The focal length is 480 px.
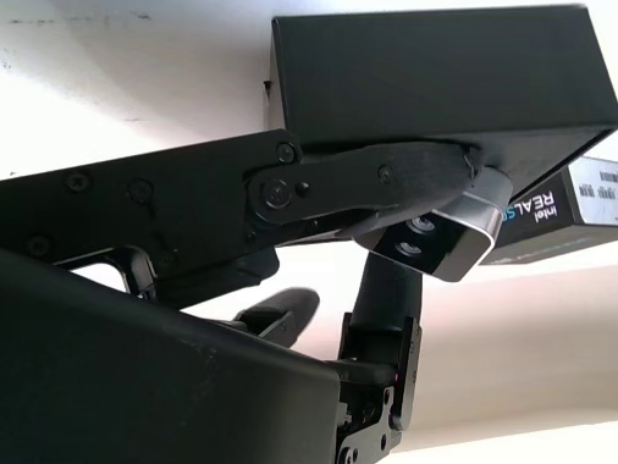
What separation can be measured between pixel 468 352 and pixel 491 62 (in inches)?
37.15

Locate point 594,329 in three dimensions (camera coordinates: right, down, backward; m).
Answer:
(0.585, 0.200, -0.977)

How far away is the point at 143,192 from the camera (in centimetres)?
7.9

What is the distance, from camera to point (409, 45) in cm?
12.2

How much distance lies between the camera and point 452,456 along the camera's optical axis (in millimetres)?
742

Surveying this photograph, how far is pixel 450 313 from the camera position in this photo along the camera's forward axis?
98.9cm

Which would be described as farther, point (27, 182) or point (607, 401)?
point (607, 401)

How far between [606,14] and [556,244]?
0.170 m

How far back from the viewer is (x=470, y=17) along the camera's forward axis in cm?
12.6

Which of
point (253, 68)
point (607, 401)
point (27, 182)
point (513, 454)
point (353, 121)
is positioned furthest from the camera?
point (607, 401)

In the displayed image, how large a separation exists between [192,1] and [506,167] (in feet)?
0.312

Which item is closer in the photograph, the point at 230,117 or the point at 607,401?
the point at 230,117

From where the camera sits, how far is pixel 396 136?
0.371 ft

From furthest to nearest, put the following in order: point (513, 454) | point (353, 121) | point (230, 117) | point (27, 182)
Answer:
point (513, 454), point (230, 117), point (353, 121), point (27, 182)

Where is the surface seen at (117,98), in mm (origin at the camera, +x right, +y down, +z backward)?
(-59, -41, -148)

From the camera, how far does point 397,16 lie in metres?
0.124

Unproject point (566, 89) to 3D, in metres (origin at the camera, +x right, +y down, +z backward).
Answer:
(0.065, -0.036, -0.122)

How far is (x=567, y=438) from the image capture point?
2.432 ft

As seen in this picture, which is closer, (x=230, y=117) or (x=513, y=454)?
(x=230, y=117)

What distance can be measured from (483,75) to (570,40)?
0.093 ft

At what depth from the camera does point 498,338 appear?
980 millimetres

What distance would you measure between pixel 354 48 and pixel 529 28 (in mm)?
48

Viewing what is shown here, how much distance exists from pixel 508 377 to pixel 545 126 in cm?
96.8
